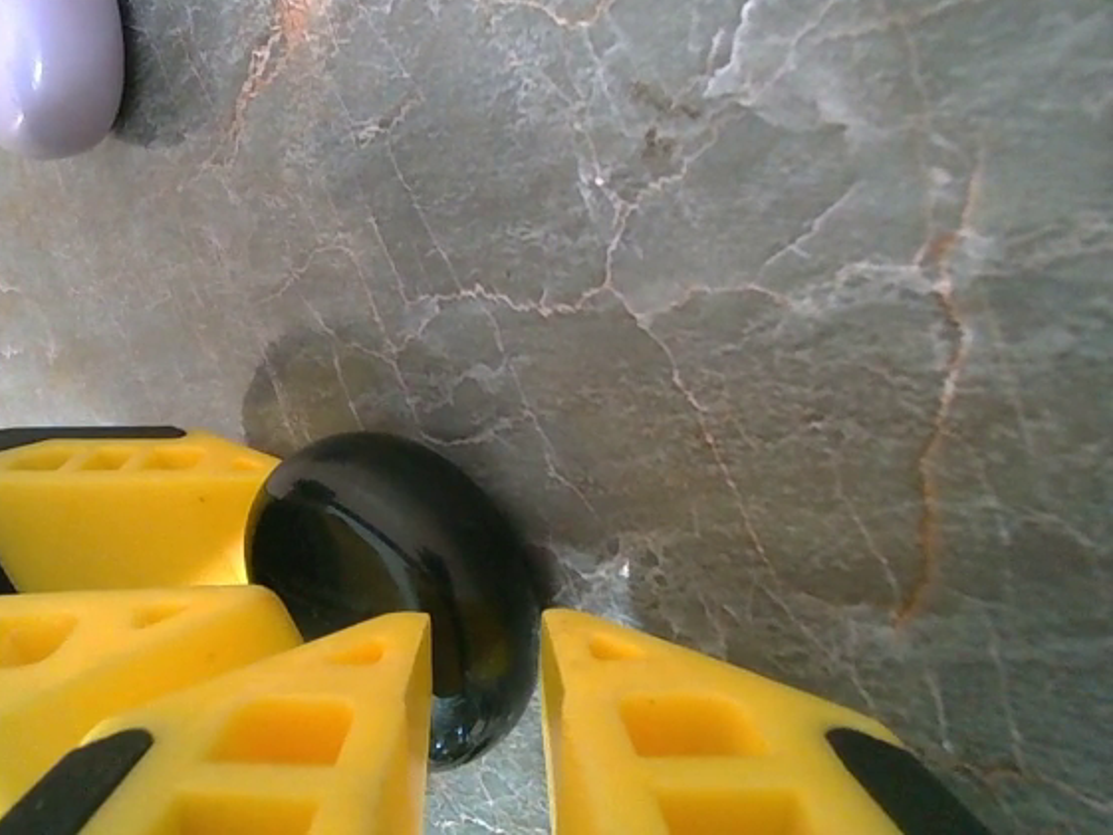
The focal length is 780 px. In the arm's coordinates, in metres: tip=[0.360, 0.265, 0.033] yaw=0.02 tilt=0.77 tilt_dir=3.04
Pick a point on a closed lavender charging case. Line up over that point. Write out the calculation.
Closed lavender charging case: pixel (20, 12)
Going straight down, the gripper lands at: (489, 644)
Gap right in the picture ≈ -0.096 m
Gap up in the picture ≈ 0.073 m
Picture right, in the arm's axes = (cos(yaw), sin(yaw)) = (cos(0.02), sin(0.02)) = (1.000, 0.020)
Picture up, in the arm's axes = (-sin(yaw), cos(yaw)) = (-0.020, 1.000)
Move = gap right × picture right + gap up × picture up = -0.096 × (1.000, 0.020) + 0.073 × (-0.020, 1.000) = (-0.097, 0.071) m
Goal = tip + move = (0.360, 0.265) + (-0.097, 0.071) = (0.263, 0.336) m
Distance to move = √((-0.097)² + 0.071²) = 0.120 m
Lined up already (within 0.02 m)? 0.120 ≥ 0.02, so no
